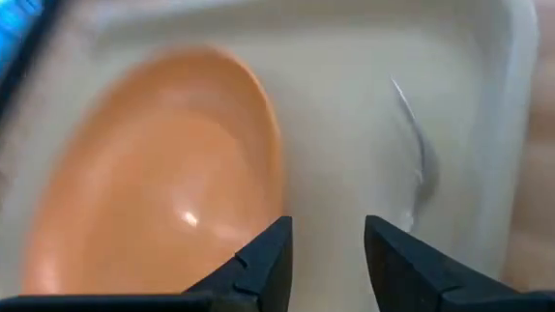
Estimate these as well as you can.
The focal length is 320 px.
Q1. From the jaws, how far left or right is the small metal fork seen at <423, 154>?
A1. right 0.054 m

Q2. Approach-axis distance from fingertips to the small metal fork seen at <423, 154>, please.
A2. 0.066 m

